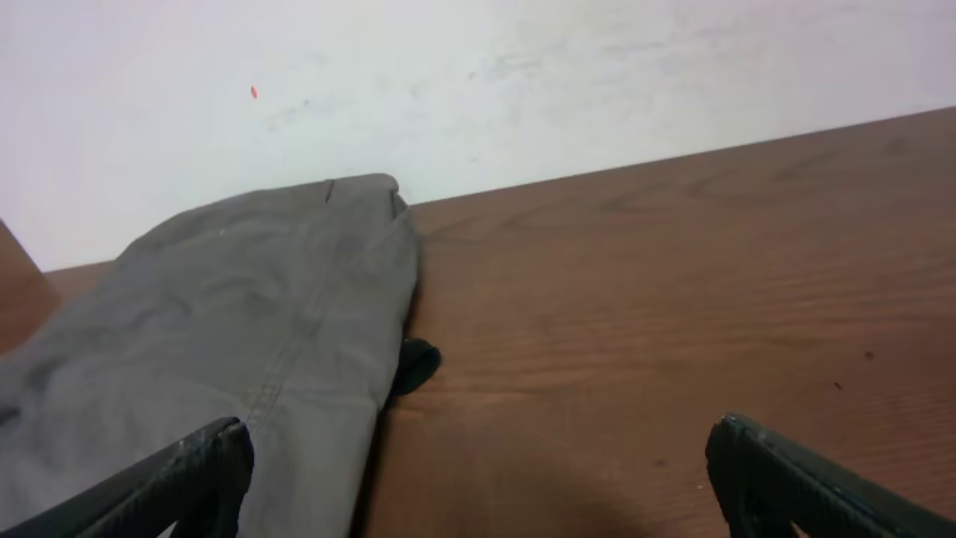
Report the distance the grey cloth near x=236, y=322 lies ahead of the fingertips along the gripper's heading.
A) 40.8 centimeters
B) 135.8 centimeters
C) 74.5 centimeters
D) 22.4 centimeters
D) 22.4 centimeters

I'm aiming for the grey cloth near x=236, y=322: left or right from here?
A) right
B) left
B) left

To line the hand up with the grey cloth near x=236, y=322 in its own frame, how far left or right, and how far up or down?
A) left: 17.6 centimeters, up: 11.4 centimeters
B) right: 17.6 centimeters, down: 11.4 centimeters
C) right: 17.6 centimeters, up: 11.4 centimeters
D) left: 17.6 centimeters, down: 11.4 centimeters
D) left: 17.6 centimeters, down: 11.4 centimeters

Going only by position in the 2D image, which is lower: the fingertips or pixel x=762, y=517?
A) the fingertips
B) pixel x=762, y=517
B) pixel x=762, y=517

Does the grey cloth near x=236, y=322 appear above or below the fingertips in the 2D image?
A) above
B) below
A) above

